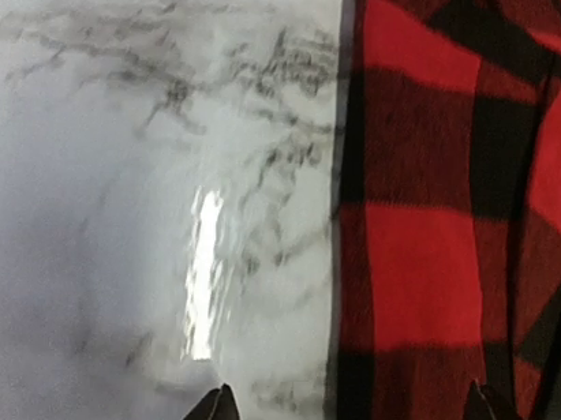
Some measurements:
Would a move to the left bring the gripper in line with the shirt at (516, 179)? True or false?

false

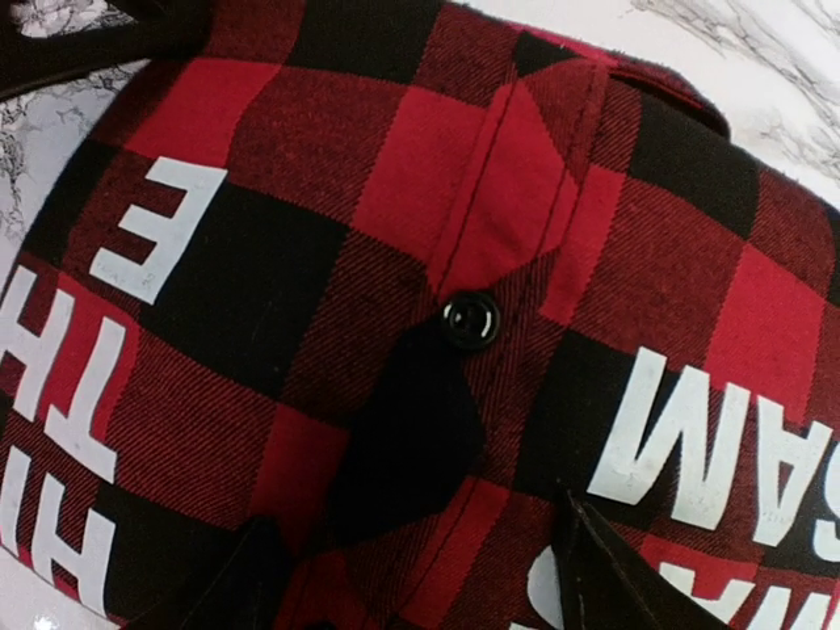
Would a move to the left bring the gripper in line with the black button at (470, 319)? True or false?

false

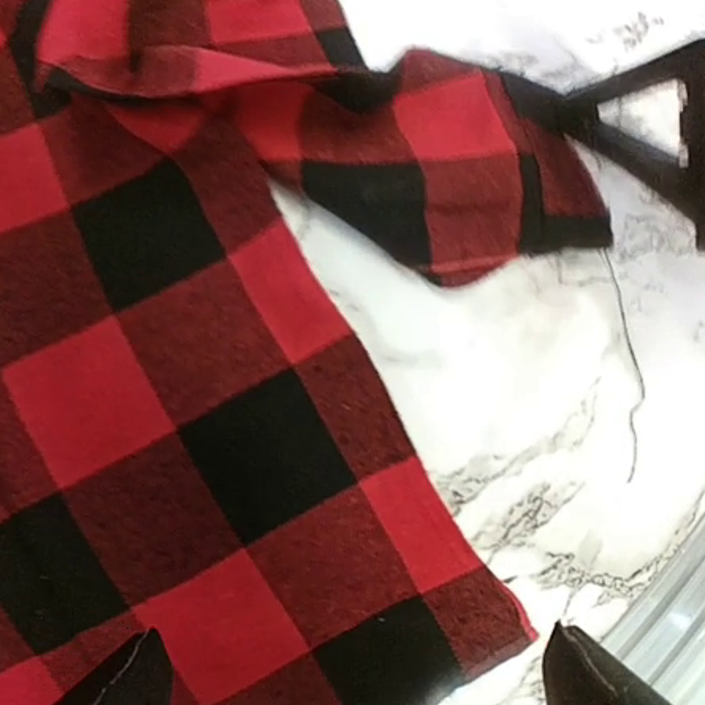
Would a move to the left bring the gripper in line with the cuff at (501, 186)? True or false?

false

